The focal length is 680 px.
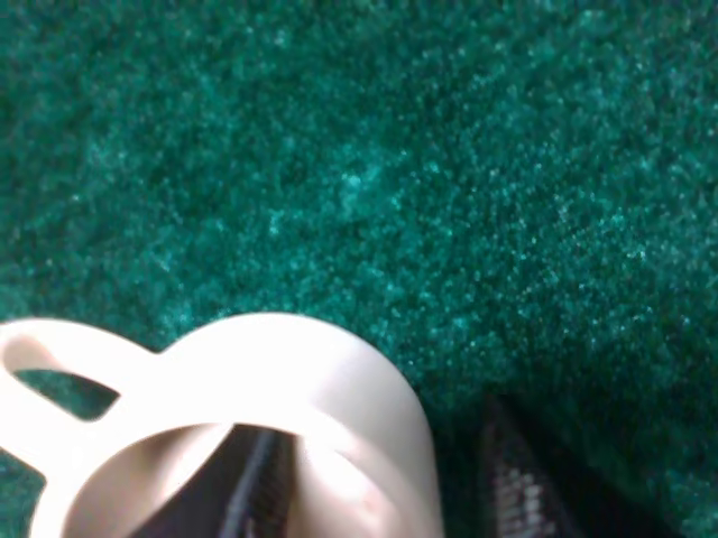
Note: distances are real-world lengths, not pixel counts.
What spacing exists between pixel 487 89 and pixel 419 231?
26 mm

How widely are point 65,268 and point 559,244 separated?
0.09 meters

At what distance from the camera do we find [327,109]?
112 mm

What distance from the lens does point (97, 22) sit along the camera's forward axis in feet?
0.36

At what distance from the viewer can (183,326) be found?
123mm

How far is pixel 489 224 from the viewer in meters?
0.12

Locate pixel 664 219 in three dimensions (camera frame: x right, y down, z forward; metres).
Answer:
(0.050, -0.008, 0.115)

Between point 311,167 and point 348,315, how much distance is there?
0.088 feet

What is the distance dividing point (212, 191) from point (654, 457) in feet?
0.30

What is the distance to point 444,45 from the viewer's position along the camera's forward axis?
10.9 centimetres

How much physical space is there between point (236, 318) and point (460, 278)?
39mm

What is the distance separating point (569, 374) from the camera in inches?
4.80

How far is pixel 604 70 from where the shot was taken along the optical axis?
0.358 feet

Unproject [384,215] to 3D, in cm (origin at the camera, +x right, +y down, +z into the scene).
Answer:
(0.4, -0.9, 11.6)

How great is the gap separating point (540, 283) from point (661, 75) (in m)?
0.04

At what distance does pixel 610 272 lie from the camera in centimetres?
11.7

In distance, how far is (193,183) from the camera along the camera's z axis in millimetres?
116

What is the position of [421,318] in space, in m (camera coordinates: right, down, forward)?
(0.011, 0.009, 0.121)
